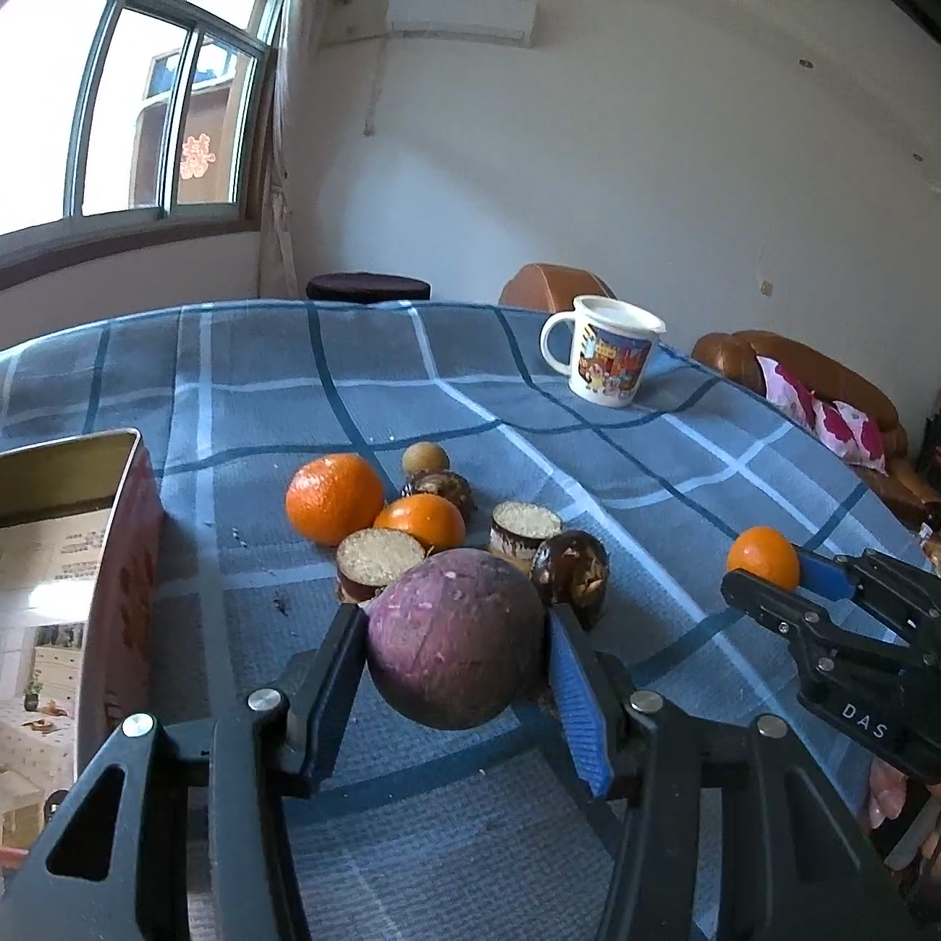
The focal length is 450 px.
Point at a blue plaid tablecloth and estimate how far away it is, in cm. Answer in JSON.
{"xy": [273, 377], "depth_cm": 33.8}
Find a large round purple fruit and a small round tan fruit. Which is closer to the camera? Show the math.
Large round purple fruit: at (456, 638), depth: about 9.5 cm
Small round tan fruit: at (425, 458), depth: about 25.0 cm
Comparison: 9.5 < 25.0
Answer: large round purple fruit
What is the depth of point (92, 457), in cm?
17.4
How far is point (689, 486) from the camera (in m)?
0.312
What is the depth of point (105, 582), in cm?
11.2
